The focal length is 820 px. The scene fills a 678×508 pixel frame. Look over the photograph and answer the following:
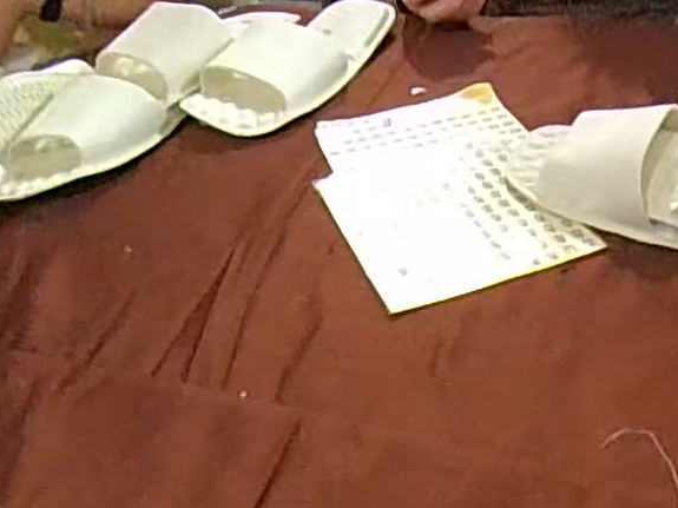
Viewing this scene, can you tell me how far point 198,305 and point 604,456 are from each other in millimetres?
280

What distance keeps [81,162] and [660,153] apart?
450 millimetres

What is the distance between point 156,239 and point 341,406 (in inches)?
9.03

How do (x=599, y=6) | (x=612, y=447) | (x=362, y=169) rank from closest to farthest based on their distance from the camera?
(x=612, y=447), (x=362, y=169), (x=599, y=6)

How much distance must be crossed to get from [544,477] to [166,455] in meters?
0.205

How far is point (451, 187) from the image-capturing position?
2.075 feet

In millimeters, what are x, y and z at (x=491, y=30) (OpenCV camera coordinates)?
(159, -234, 849)

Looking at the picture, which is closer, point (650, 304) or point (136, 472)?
point (136, 472)

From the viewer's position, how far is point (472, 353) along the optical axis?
49.8 cm

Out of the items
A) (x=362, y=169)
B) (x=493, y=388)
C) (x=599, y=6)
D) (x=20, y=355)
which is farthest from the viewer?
(x=599, y=6)

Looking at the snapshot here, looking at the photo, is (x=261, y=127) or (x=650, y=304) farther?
(x=261, y=127)

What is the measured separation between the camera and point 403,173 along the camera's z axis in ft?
2.144

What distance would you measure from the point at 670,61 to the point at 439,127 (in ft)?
0.800

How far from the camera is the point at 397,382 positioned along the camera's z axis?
1.580ft

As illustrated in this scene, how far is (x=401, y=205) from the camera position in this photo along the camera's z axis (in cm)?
62.1

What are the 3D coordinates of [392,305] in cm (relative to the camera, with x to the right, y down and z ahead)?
(3.5, 3.4, 53.2)

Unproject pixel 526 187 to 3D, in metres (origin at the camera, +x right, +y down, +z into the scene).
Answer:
(0.140, -0.049, 0.610)

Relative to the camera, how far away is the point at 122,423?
48.2 centimetres

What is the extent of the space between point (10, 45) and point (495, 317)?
882 millimetres

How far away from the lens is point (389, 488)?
1.393 ft

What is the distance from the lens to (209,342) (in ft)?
1.745

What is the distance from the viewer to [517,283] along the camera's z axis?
54.4 centimetres

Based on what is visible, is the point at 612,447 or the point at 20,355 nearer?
the point at 612,447
